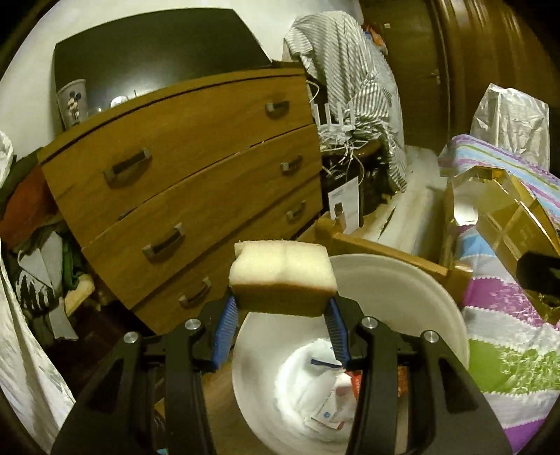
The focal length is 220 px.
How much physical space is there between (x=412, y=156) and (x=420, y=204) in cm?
96.6

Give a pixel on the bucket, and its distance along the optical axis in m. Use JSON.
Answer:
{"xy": [402, 280], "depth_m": 0.234}

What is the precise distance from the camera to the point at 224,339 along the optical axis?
0.076 m

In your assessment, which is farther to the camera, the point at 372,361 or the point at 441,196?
the point at 441,196

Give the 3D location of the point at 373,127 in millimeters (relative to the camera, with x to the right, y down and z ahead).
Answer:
(516, -587, 1035)

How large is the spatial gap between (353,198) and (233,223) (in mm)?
654

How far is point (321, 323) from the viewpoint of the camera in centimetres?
31.0

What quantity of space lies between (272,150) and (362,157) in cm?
53.2

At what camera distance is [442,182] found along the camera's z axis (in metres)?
1.340

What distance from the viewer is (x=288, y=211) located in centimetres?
72.5

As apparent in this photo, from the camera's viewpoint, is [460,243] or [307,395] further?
[460,243]

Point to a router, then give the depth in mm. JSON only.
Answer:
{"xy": [337, 126], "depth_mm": 1054}

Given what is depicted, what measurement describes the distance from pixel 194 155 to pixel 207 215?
14.3 centimetres

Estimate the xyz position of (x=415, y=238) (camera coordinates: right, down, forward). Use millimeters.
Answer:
(701, 34, 976)

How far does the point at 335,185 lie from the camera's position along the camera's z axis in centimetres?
88.7

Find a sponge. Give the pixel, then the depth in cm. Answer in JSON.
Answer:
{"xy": [281, 276], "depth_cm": 9.4}

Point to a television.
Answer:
(151, 52)

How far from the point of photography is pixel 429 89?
5.029ft

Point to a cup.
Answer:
(71, 99)

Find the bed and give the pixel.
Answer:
(517, 336)

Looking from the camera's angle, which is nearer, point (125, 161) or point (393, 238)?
point (125, 161)

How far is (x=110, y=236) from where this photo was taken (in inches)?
12.48

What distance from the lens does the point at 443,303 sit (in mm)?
178
